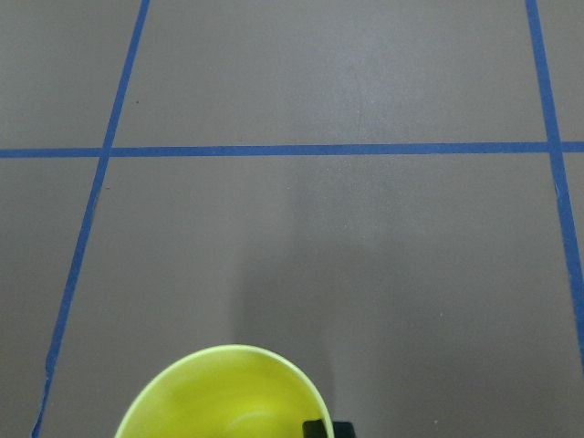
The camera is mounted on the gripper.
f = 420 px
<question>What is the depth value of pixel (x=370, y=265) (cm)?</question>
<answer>Approx. 33 centimeters</answer>
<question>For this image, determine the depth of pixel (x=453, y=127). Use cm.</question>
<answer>Approx. 37 centimeters</answer>
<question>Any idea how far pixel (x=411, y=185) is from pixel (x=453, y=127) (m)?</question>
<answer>Approx. 0.07 meters</answer>
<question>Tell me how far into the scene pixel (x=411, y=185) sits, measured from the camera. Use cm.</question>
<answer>Approx. 35 centimeters</answer>
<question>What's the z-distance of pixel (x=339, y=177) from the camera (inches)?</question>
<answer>Approx. 14 inches</answer>
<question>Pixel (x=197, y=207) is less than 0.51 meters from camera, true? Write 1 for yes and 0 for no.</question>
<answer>1</answer>
